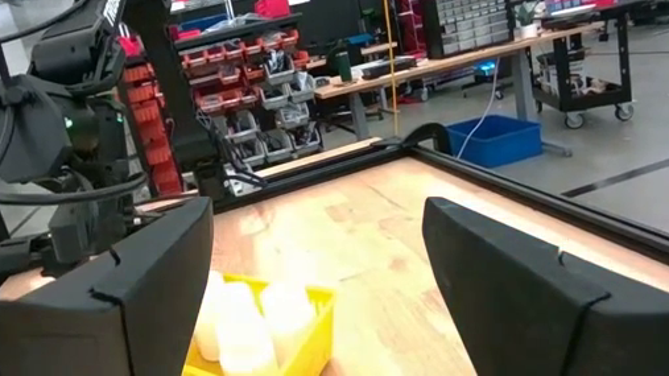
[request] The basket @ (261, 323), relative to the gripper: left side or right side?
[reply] The answer is left.
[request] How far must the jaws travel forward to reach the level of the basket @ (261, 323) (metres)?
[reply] 0.144 m along the approach axis.
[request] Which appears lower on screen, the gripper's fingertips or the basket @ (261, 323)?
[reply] In the photo, the basket @ (261, 323) appears lower than the gripper's fingertips.
